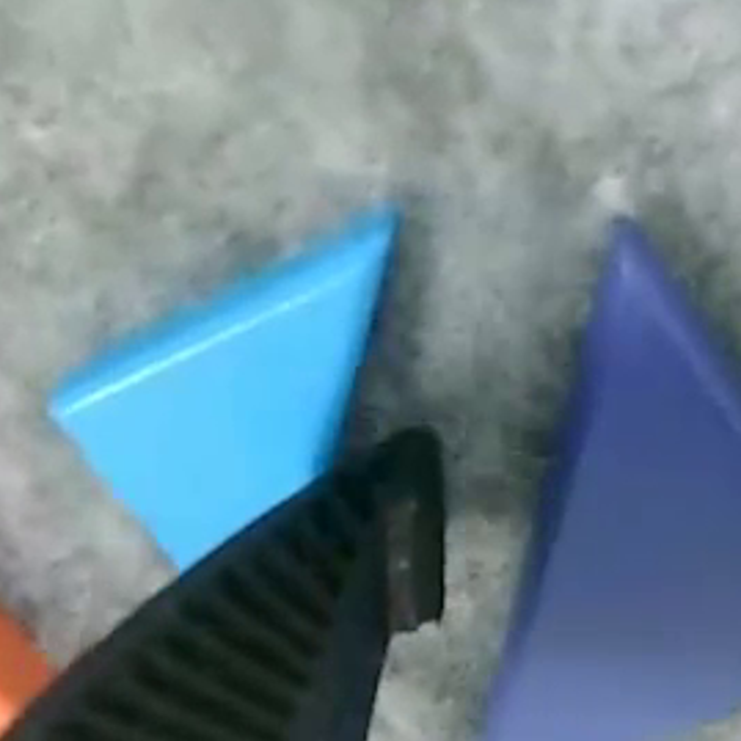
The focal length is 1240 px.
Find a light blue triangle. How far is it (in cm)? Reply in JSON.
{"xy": [238, 392], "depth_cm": 10.5}
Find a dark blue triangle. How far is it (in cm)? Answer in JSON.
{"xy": [662, 475], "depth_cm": 11.0}
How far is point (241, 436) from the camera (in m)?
0.107
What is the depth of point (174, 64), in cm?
10.0
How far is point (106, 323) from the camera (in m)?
0.111
